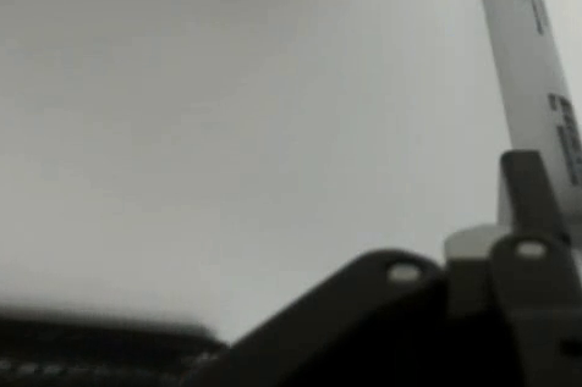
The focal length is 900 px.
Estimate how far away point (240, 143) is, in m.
0.30
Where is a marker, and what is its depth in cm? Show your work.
Pixel: (538, 103)
Opposite edges: (497, 67), (556, 51)
Size in pixels = √((556 - 497)² + (67 - 51)²) = 61 px
Real size ≈ 1.3 cm
Distance = focal length · real size / size in pixels = 900 · 1.3 / 61 = 19.2 cm
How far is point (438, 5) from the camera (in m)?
0.30
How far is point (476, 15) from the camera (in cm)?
31.1
